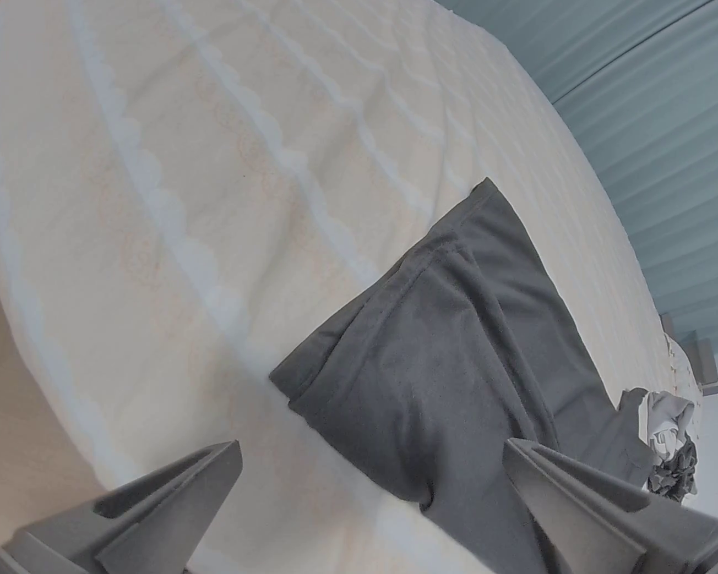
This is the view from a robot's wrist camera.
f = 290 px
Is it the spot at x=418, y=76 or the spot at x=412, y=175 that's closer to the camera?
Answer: The spot at x=412, y=175, it seems.
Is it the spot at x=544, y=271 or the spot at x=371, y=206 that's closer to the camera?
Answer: The spot at x=371, y=206, it seems.
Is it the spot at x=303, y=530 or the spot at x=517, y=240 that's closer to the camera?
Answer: The spot at x=303, y=530, it seems.
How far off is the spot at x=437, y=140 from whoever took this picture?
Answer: Its depth is about 25.2 centimetres.
